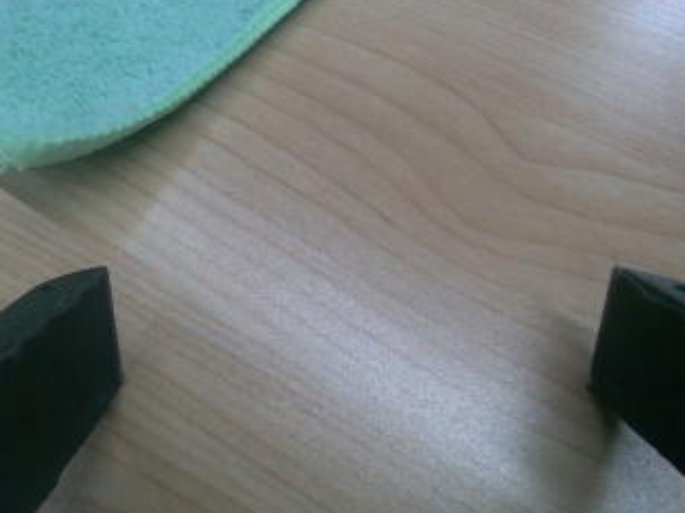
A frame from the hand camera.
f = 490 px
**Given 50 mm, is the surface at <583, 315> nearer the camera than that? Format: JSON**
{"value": false}

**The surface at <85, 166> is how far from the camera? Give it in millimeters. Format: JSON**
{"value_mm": 116}

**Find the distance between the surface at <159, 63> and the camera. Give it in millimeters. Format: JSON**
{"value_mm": 129}

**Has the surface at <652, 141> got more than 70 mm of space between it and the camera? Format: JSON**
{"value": true}

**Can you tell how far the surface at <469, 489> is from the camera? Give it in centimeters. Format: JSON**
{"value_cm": 9.0}

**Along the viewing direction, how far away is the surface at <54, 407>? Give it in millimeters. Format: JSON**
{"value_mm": 65}

